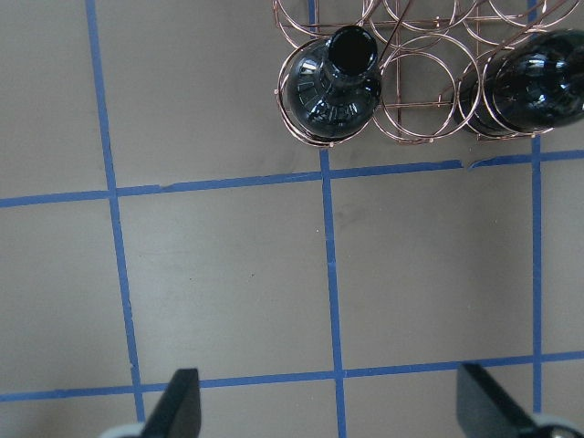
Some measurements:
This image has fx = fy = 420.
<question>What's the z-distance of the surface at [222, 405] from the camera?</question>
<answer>51.2 cm.</answer>
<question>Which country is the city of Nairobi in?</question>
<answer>Kenya</answer>
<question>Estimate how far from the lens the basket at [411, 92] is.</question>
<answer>46.5 cm.</answer>
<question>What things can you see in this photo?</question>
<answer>A copper-coloured wire rack, two dark glass bottles, a grey surface with blue lines, and the dark tips of a gripper.</answer>
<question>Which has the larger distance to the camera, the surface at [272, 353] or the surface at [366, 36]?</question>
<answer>The surface at [272, 353].</answer>
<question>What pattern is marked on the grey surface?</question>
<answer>A grid of blue lines</answer>
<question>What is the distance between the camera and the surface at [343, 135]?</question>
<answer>31.9 cm.</answer>
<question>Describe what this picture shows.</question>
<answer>A gripper is held above a grey surface marked with blue lines, with two dark bottles in a copper-coloured wire rack at the top.</answer>
